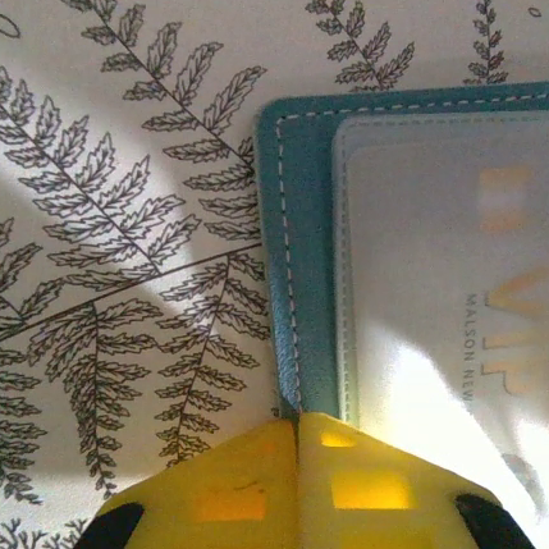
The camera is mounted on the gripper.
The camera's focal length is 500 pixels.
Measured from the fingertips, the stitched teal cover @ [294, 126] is 2.3 in away.
